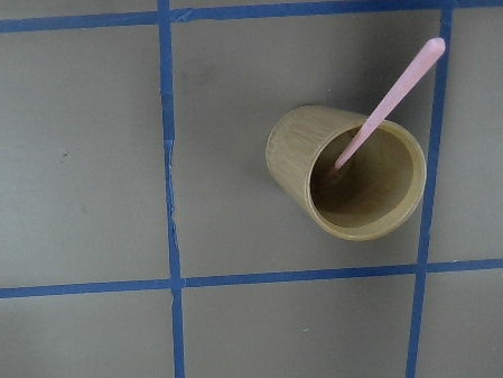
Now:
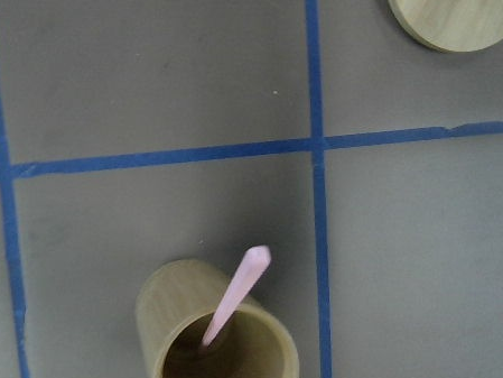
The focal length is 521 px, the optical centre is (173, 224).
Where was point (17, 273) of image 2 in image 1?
[169, 107]
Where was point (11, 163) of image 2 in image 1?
[170, 8]
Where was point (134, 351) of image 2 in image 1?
[261, 184]
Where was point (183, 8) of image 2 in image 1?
out of view
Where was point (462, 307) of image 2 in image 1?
out of view
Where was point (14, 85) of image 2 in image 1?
out of view
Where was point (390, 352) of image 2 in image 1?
[487, 204]
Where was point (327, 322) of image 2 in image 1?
[433, 171]
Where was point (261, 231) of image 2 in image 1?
[385, 83]
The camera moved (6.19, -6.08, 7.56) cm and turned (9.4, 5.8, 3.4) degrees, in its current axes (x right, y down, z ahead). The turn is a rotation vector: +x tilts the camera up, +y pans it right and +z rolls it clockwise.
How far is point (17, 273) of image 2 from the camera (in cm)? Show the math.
Match in image 1: (169, 107)
Lens distortion: small
With the camera's turn undone = (169, 107) rotated by (-9.4, -5.8, -3.4) degrees = (112, 196)
Shift in x = 112 − 17 = 95 px
Pixels from centre = 112 − 173 = -61 px
Depth = (focal length × move right − pixels from centre × move ahead) ÷ shift = (521 × 6.19 − (-61) × 7.56) ÷ 95 = (3224.99 − (-461.16)) ÷ 95 = 3686.15 ÷ 95 = 38.8 cm
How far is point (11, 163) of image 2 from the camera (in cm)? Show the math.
Match in image 1: (170, 8)
Lens distortion: small
With the camera's turn undone = (170, 8) rotated by (-9.4, -5.8, -3.4) degrees = (109, 104)
Shift in x = 109 − 11 = 98 px
Pixels from centre = 109 − 173 = -64 px
Depth = (focal length × move right − pixels from centre × move ahead) ÷ shift = (521 × 6.19 − (-64) × 7.56) ÷ 98 = (3224.99 − (-483.84)) ÷ 98 = 3708.83 ÷ 98 = 37.8 cm
